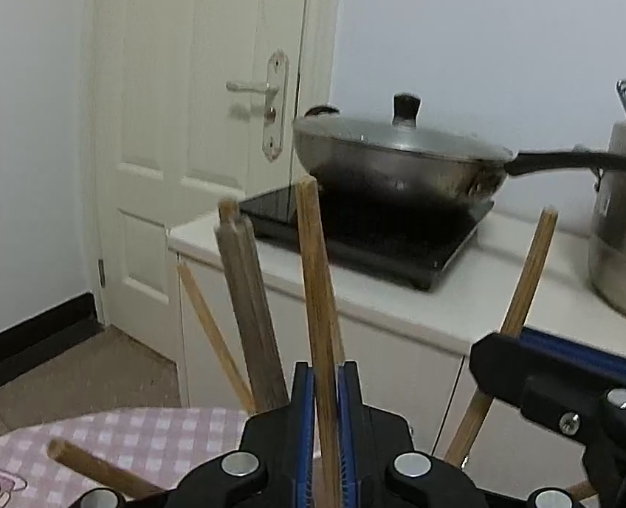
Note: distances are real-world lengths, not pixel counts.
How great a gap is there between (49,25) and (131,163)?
576 mm

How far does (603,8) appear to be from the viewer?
593 millimetres

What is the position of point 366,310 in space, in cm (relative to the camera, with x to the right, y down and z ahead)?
(5.3, 5.6, 45.3)

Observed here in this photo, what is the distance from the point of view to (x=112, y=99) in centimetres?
129.1

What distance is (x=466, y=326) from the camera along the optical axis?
0.42 metres

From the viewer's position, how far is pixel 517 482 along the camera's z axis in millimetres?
412

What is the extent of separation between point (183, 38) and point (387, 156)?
84.6cm

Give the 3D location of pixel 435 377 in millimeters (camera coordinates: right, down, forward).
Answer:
(122, 123, 434)

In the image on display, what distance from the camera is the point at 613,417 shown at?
72 mm

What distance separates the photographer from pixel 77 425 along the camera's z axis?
1.106 feet

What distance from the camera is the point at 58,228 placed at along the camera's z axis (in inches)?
57.75

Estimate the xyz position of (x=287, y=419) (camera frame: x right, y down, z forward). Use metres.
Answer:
(-0.006, 0.036, 0.095)

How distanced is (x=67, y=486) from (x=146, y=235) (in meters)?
1.18

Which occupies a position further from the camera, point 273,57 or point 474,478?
point 273,57

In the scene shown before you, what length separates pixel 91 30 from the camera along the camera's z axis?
125.5 cm

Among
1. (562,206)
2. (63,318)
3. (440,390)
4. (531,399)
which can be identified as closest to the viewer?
(531,399)

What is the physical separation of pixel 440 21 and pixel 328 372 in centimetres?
82.4

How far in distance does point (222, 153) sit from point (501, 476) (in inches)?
37.75

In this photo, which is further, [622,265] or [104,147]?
[104,147]

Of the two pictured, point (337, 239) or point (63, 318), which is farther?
point (63, 318)

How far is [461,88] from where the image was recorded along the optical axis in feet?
2.56

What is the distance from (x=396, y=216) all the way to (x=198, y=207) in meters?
0.77

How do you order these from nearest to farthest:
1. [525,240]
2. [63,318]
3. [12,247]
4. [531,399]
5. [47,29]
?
1. [531,399]
2. [525,240]
3. [47,29]
4. [12,247]
5. [63,318]
